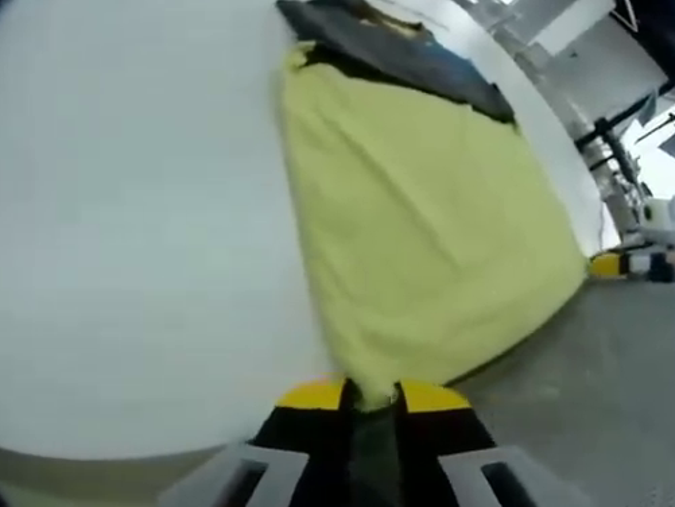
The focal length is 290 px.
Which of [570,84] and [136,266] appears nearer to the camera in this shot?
[136,266]

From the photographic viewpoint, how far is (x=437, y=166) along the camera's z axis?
20.4cm

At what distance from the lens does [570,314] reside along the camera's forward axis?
23.0cm

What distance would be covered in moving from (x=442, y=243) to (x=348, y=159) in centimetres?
8.0

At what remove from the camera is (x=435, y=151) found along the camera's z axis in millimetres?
212

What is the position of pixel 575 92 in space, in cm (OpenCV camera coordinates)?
(387.1, -278.9, 292.9)

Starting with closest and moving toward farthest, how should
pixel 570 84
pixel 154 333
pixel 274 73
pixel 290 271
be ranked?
pixel 154 333, pixel 290 271, pixel 274 73, pixel 570 84

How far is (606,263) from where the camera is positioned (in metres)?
0.247

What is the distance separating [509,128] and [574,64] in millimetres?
5381

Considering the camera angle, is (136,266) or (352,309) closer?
(136,266)

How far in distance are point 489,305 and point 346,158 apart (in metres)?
0.136

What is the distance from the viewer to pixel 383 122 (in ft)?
0.647

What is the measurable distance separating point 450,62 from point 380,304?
377mm

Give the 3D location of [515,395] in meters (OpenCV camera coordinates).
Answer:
(0.126, 0.104, 0.158)

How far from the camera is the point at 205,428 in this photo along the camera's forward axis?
91 mm

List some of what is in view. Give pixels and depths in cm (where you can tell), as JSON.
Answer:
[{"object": "white table", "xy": [103, 212]}, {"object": "yellow garment", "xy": [419, 219], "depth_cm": 17.4}]

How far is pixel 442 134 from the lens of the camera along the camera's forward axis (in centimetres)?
22.7

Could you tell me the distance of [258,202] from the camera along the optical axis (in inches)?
5.44
